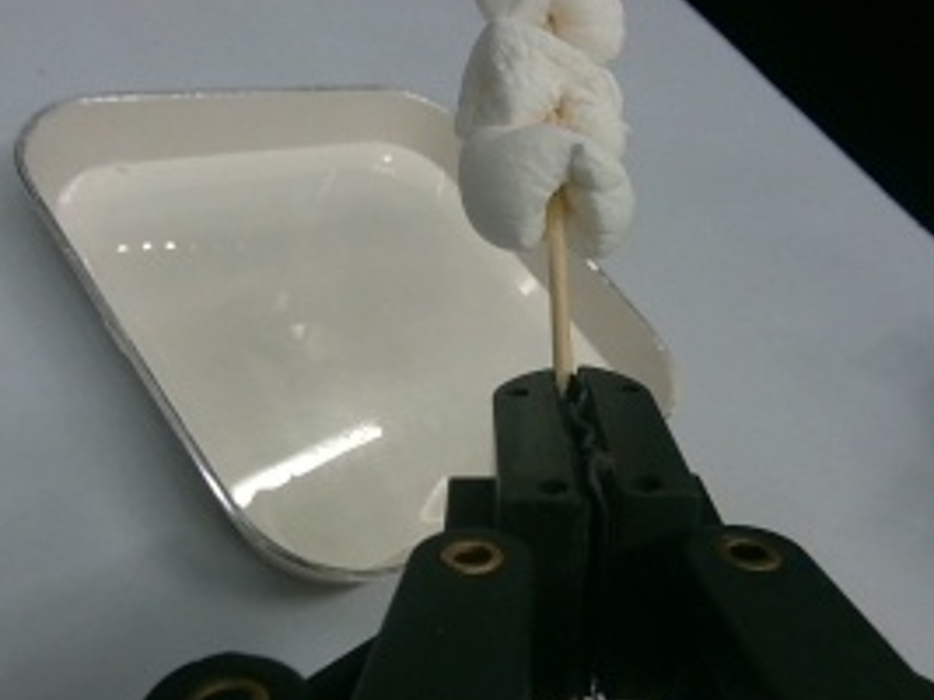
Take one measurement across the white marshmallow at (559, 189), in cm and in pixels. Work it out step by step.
Physical size: about 2.4 cm
Edges: (461, 179), (635, 197)
Apparent size = sqrt((635 - 461)^2 + (197 - 179)^2) = 175 px
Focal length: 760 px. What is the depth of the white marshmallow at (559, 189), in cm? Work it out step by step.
Depth = focal length * physical size / apparent size = 760 * 2.4 / 175 = 10.4 cm
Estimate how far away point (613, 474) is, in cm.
8.3
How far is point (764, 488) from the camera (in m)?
0.258
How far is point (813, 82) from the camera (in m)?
0.784
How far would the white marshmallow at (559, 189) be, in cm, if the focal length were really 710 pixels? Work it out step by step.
Depth = focal length * physical size / apparent size = 710 * 2.4 / 175 = 9.7 cm
